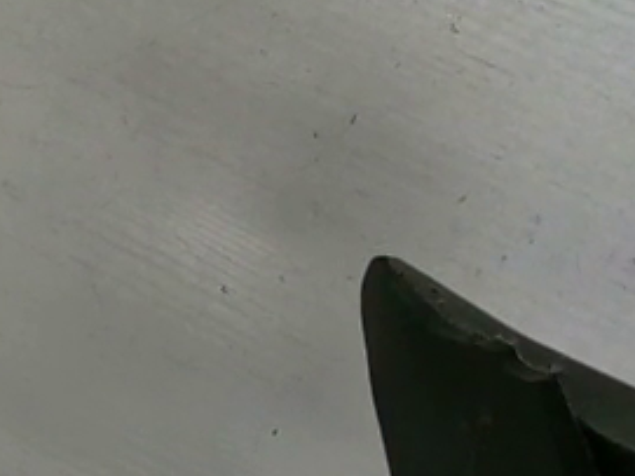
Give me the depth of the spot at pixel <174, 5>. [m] 0.238 m
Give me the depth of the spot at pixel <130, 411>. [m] 0.266 m
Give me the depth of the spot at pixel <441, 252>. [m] 0.252 m
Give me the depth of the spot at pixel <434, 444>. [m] 0.120 m
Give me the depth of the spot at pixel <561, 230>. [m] 0.249 m
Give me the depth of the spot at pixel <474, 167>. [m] 0.246 m
